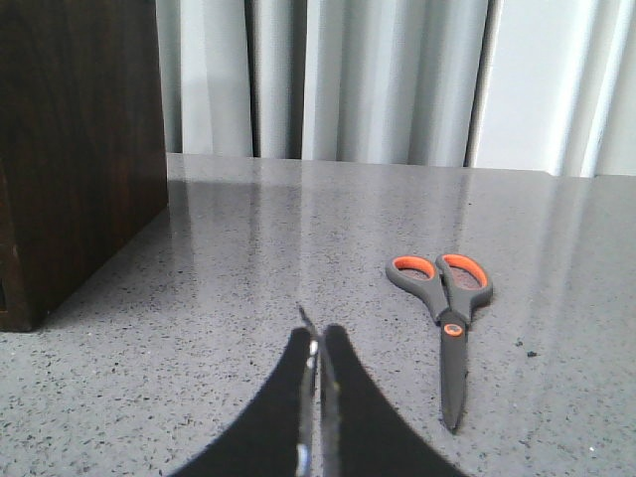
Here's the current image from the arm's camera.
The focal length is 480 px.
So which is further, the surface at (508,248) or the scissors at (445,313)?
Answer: The surface at (508,248).
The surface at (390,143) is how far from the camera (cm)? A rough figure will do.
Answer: 75 cm.
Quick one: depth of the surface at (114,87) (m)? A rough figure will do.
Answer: 0.38 m.
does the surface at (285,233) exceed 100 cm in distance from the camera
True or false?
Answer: False.
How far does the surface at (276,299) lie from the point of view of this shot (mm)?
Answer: 346 mm.
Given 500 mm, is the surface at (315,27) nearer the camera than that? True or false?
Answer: False.
